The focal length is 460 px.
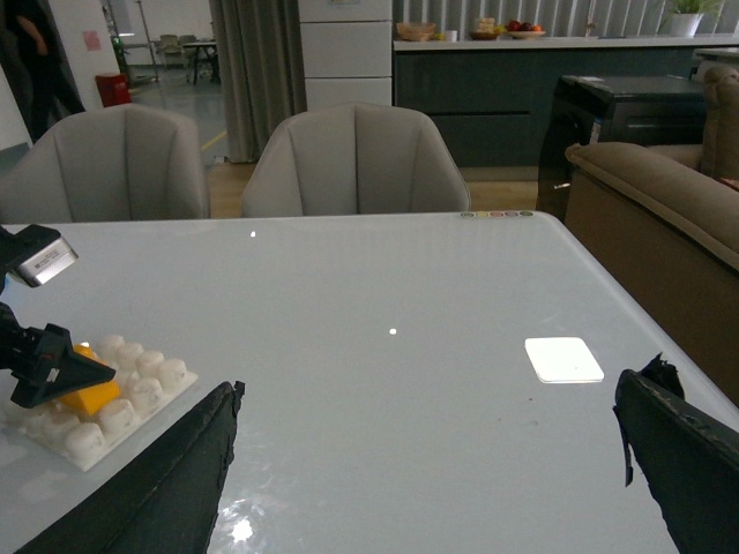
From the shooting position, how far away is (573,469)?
0.389 metres

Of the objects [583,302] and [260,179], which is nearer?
[583,302]

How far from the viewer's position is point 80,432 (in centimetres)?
38.0

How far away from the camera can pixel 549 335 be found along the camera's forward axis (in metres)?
0.557

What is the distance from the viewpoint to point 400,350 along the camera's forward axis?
536mm

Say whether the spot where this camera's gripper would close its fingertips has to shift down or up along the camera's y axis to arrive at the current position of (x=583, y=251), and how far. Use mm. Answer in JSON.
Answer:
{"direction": "up", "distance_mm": 74}

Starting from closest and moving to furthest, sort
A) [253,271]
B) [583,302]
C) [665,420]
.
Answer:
[665,420]
[583,302]
[253,271]

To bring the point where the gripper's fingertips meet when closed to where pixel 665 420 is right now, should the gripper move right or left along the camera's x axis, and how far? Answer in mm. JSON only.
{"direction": "right", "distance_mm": 46}

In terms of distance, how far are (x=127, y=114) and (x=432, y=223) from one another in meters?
0.704

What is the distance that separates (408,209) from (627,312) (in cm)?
53.3

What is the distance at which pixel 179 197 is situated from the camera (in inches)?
37.66

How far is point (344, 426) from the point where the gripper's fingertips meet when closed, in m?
0.353

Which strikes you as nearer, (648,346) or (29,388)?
(29,388)

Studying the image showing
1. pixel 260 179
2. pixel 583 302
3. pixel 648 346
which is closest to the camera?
pixel 648 346

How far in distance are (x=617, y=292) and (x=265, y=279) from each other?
0.506 m

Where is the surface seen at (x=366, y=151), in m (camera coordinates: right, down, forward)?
(-0.008, -0.285, 1.002)

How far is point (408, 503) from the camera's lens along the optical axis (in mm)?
364

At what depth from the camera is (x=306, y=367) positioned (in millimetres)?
510

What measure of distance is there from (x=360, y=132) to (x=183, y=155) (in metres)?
0.379

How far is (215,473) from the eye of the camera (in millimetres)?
87

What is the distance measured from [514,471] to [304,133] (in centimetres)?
82.2

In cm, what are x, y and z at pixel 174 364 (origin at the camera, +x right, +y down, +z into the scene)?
(-19.4, 8.1, 45.5)

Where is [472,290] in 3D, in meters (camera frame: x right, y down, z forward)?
(0.146, 0.011, 0.654)

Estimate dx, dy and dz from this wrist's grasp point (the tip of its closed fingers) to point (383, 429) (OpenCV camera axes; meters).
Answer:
(0.005, 0.116, 0.330)

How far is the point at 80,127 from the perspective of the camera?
99.4 cm

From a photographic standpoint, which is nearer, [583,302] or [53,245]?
[53,245]

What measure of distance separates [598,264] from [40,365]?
0.712 metres
